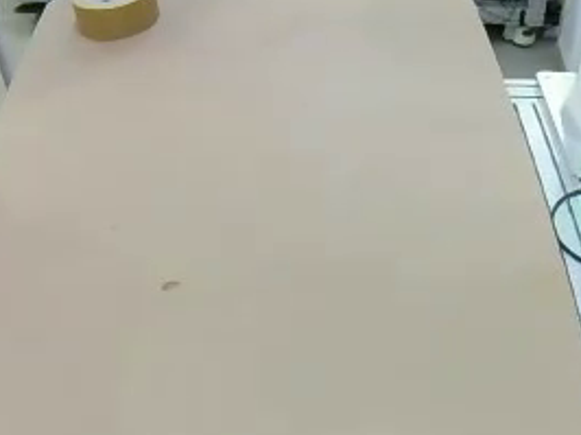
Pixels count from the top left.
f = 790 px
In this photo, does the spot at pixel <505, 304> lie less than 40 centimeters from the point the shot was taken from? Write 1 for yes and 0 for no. 0
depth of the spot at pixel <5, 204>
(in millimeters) 781 millimeters
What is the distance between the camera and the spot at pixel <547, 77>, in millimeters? 1156 millimeters
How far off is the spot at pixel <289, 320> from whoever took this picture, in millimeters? 662 millimeters
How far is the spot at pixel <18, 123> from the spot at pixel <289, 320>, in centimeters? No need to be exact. 43 centimeters
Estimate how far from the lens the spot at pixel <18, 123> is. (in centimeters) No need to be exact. 88 centimeters
